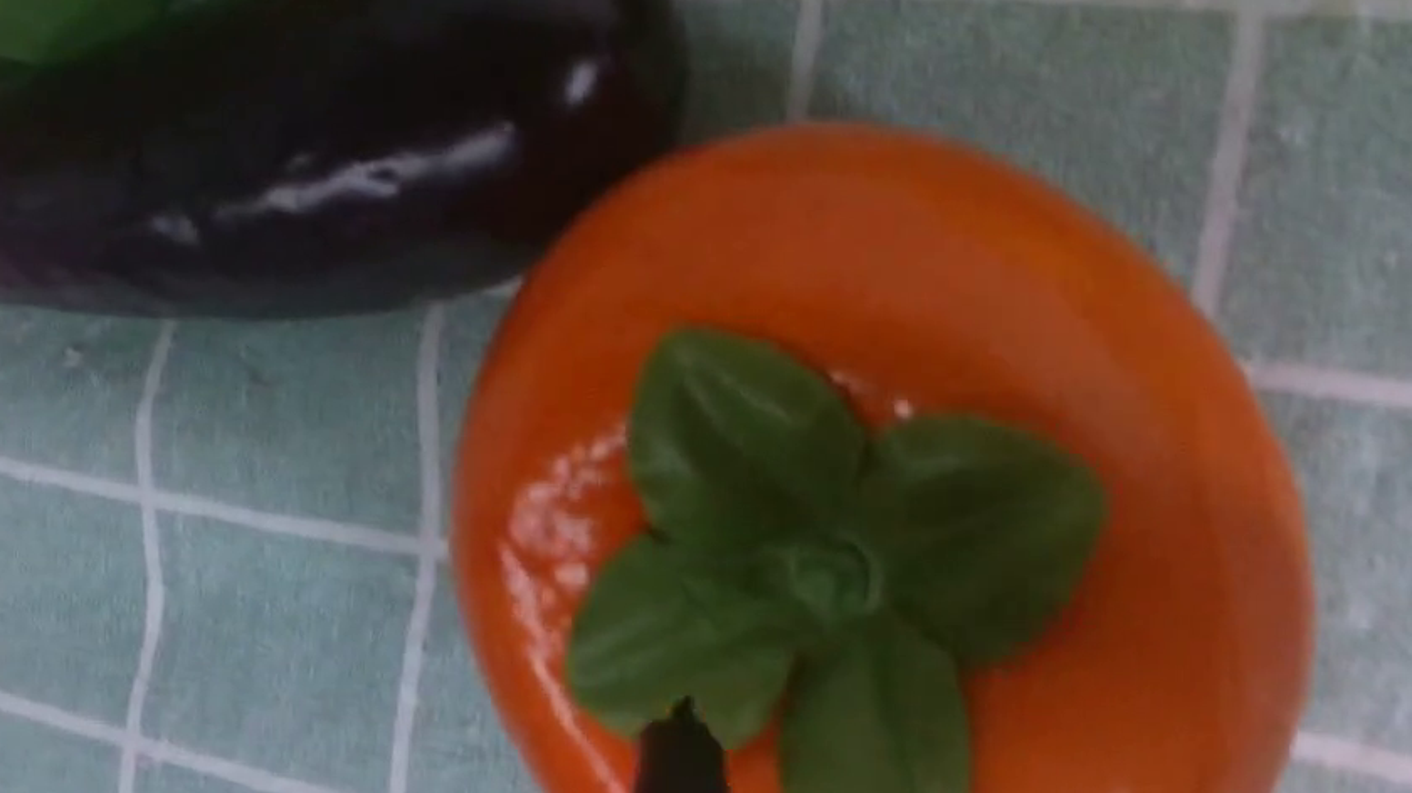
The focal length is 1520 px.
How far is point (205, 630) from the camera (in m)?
0.240
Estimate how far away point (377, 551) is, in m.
0.230
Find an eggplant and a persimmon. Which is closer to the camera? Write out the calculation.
Eggplant: at (256, 140), depth ≈ 18.7 cm
Persimmon: at (879, 556), depth ≈ 13.8 cm
Depths: 13.8 < 18.7
Closer: persimmon
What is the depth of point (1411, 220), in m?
0.172
